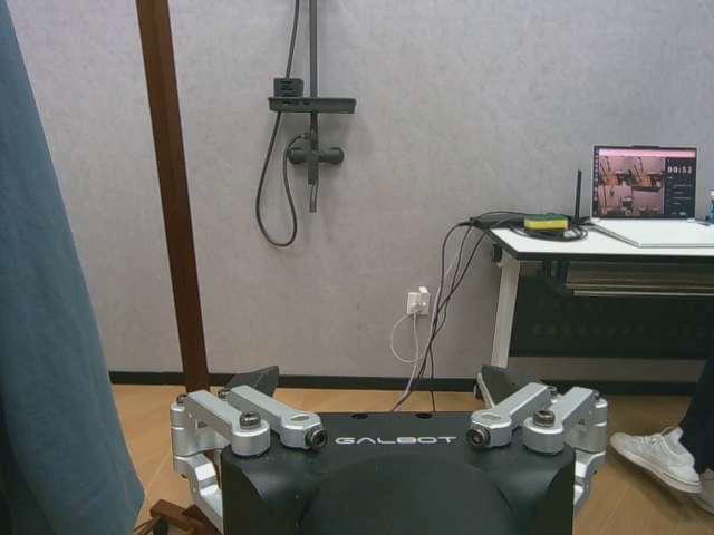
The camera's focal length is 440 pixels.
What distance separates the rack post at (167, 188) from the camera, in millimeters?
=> roughly 813 millimeters
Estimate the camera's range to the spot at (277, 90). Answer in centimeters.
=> roughly 138.5 centimeters
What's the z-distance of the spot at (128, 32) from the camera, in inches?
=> roughly 56.9 inches
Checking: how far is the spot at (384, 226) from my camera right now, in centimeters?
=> roughly 163.2 centimeters
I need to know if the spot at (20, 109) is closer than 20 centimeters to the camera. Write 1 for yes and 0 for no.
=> 0
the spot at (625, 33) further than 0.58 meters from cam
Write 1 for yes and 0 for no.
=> 1
